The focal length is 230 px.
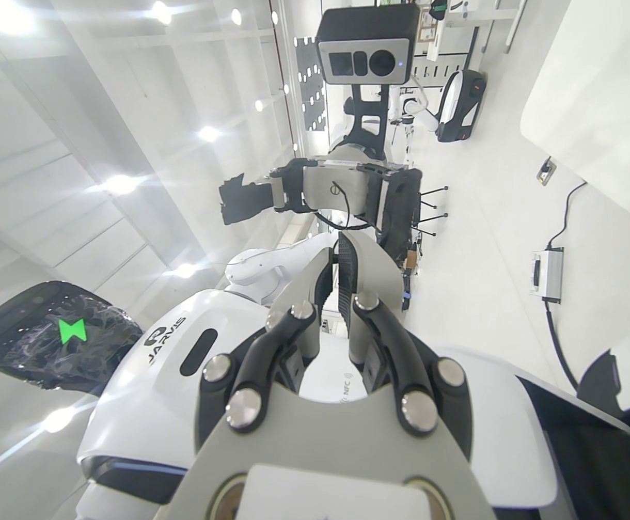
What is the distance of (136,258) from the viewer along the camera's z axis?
432.9 centimetres

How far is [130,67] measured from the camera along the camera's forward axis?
12.026ft

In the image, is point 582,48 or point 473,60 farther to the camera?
point 473,60

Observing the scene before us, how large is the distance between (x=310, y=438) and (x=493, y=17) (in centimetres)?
303.3

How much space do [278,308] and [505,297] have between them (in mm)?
2043

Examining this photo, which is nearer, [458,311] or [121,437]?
[121,437]

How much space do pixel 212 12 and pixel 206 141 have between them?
255.0cm

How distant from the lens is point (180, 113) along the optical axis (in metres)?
4.398

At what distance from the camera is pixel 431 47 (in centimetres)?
202.1

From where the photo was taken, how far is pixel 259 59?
575.1 cm

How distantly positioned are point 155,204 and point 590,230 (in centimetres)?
548.8

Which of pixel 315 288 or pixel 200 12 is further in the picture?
pixel 200 12

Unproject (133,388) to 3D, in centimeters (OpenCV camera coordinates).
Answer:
(-24.1, 17.0, 34.4)

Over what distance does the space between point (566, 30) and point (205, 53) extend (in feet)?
20.702

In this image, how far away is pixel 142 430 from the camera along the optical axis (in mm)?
322

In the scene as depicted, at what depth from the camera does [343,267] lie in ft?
0.378

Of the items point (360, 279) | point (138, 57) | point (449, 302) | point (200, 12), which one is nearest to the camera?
point (360, 279)

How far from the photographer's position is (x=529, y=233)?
1.350 m

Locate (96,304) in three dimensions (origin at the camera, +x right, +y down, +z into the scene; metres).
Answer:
(-0.426, 0.084, 0.499)

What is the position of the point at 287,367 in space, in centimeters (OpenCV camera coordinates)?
(-0.9, 3.6, 8.0)

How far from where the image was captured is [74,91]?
129.14 inches

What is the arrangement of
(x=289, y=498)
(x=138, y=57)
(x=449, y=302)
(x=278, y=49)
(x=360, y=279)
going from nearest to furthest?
(x=289, y=498)
(x=360, y=279)
(x=449, y=302)
(x=138, y=57)
(x=278, y=49)

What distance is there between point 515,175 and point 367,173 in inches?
80.15
